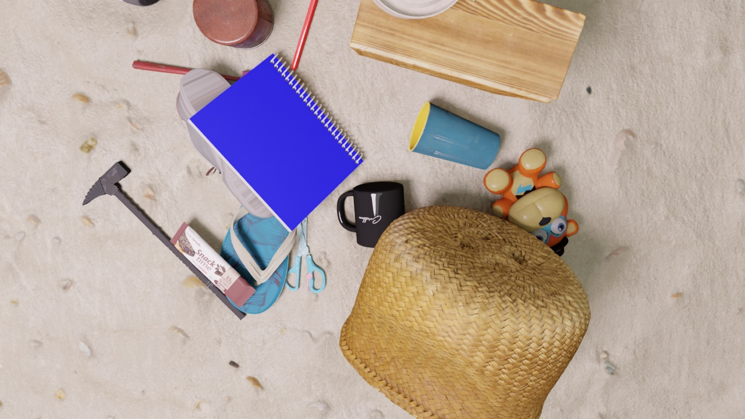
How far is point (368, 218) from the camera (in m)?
0.799
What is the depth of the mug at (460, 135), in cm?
80.5
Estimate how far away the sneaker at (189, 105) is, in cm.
80.5
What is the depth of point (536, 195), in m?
0.775
